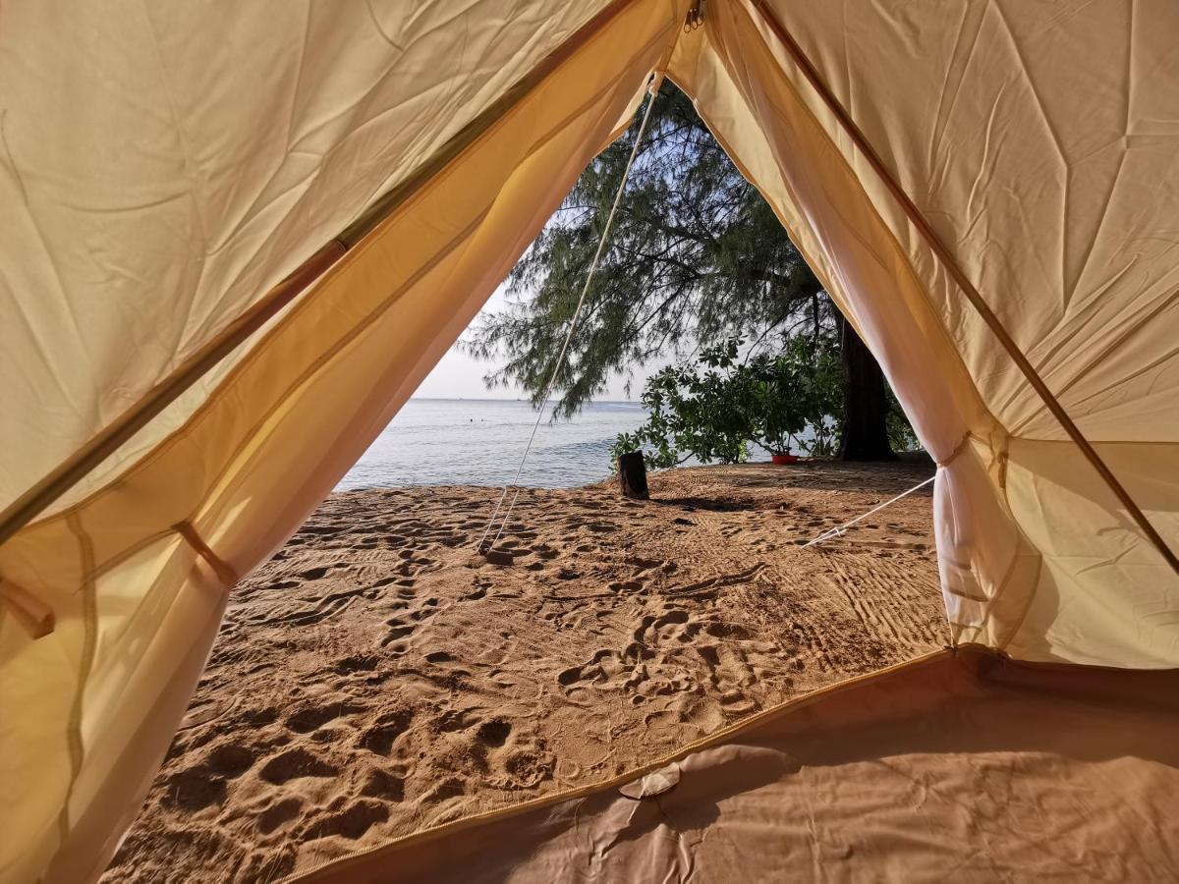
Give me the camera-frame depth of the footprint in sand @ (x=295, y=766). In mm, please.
2239 mm

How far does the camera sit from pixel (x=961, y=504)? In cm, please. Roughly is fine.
243 cm

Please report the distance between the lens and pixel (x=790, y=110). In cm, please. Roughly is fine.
225 cm

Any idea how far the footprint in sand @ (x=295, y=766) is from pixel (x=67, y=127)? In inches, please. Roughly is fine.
72 in

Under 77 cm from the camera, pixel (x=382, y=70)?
no

